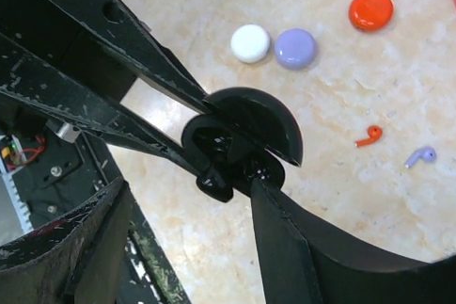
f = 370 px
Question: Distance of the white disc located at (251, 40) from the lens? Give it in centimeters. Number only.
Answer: 45.6

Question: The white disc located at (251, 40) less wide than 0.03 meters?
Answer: no

